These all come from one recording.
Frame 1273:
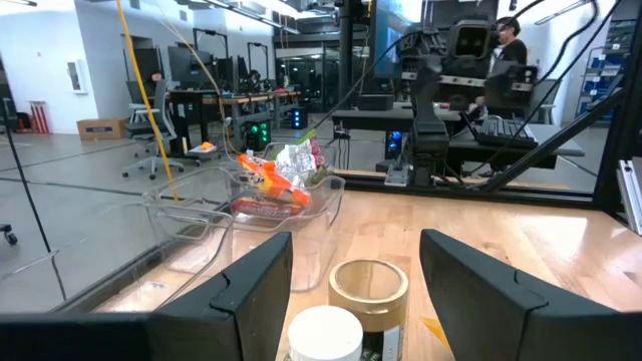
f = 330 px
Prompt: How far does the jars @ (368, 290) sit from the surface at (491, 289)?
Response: 19.1 cm

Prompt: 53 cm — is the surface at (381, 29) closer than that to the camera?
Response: No

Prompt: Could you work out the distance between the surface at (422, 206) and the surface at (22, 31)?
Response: 711.8 cm

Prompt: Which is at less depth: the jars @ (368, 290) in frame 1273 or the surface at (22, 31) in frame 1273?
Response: The jars @ (368, 290) in frame 1273

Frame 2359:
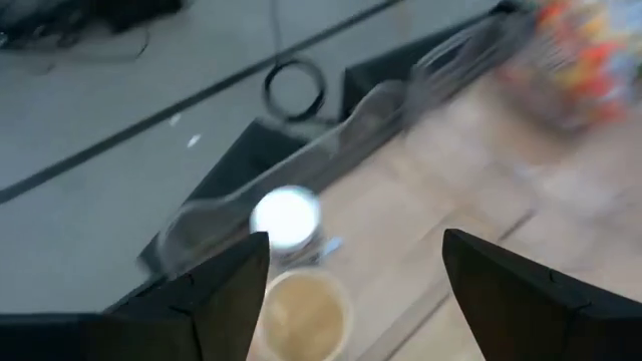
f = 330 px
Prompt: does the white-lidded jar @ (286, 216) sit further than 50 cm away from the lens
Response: No

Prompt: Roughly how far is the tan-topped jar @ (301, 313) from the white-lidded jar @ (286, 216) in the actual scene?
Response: 6.5 cm

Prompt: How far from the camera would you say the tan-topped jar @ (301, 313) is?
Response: 19.9 cm

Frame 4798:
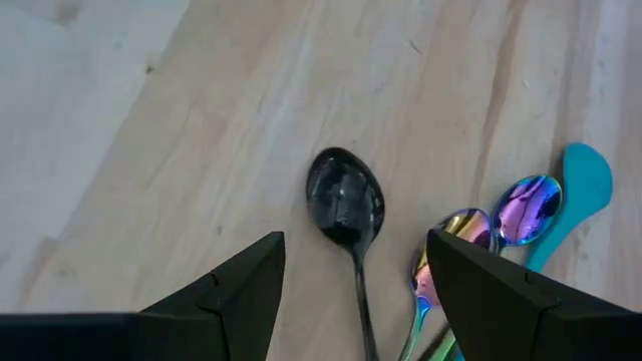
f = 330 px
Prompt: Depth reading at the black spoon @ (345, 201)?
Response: 15.9 cm

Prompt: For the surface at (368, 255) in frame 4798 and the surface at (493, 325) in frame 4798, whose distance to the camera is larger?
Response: The surface at (368, 255) in frame 4798

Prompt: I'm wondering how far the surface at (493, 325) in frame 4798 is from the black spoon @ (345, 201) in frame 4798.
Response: 9.5 cm

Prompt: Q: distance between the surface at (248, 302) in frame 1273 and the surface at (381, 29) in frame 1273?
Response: 109.3 cm

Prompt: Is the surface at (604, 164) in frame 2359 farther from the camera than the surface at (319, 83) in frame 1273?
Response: No

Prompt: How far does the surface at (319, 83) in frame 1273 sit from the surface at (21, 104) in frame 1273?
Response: 517.7 cm

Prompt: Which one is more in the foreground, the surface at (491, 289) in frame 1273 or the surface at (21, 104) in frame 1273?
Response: The surface at (491, 289) in frame 1273

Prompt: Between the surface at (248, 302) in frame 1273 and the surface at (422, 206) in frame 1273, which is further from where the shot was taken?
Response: The surface at (422, 206) in frame 1273

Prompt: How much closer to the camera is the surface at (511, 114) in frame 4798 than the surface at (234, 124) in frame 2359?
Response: 129.9 cm

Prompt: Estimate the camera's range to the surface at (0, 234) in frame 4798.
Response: 14.3 cm

